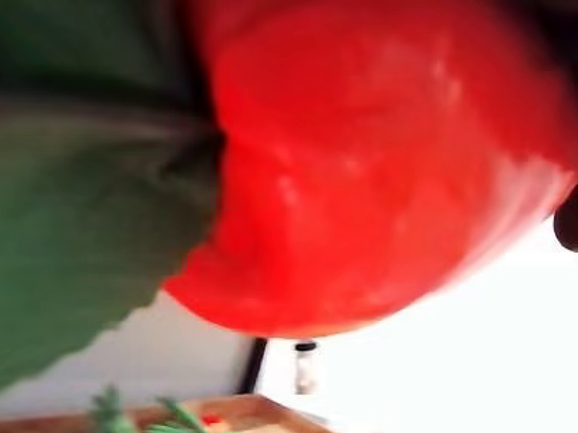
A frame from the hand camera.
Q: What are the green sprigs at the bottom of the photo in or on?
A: A brown tray or box
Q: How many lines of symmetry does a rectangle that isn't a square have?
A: A rectangle that isn't a square has two lines of symmetry.
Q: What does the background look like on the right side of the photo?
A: Plain, bright white
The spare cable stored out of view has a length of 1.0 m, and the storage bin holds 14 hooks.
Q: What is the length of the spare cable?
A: The spare cable is 1.0 m long.
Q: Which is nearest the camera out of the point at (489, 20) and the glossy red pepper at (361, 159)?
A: I'd say the point at (489, 20).
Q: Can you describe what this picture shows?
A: A shiny red, pepper-like object and a big green leaf fill much of the blurry view, with a brown tray holding greenery and a small dark-capped bottle behind them.
